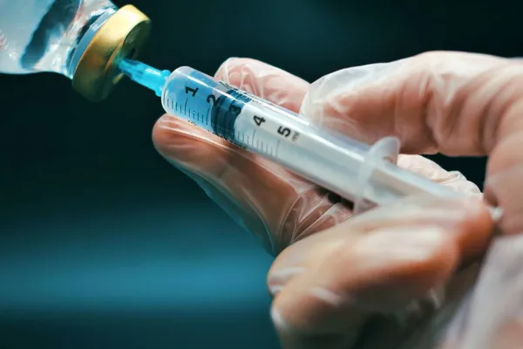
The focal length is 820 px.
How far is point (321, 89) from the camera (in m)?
0.239
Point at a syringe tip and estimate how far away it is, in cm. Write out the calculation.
Position in the image: (145, 75)
Opposite edges: (120, 63), (164, 84)
Span in pixels = √((164 − 120)² + (84 − 63)²) = 49 px
Physical span ≈ 1.5 cm
Distance from the camera = focal length × physical span ÷ span in pixels = 820 × 1.5 ÷ 49 = 25.1 cm
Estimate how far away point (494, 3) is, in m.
0.335
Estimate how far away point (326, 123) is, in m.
0.236
